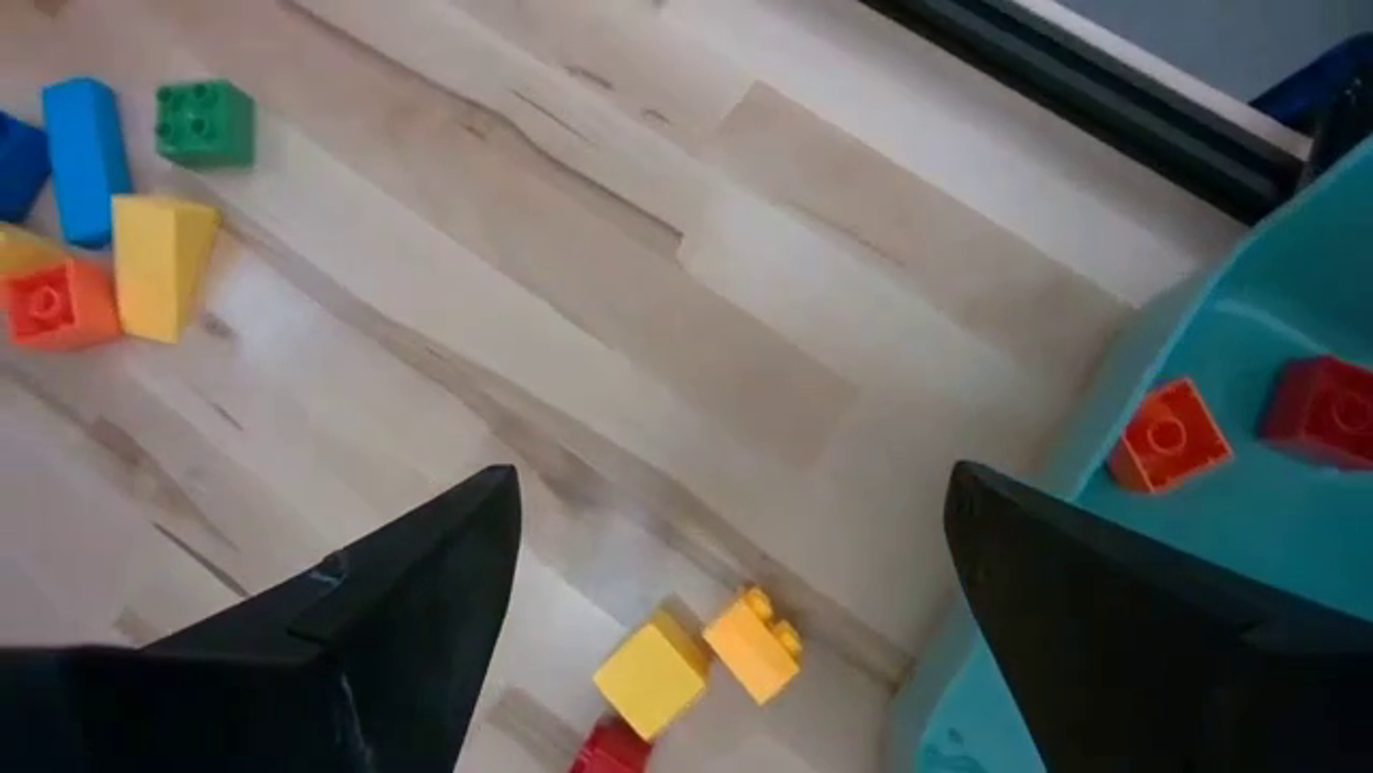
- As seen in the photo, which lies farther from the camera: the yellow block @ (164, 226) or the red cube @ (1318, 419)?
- the yellow block
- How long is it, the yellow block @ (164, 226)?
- 6.2 cm
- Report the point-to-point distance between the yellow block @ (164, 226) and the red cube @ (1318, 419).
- 45.6 cm
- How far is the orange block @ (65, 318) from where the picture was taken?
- 29.5 cm
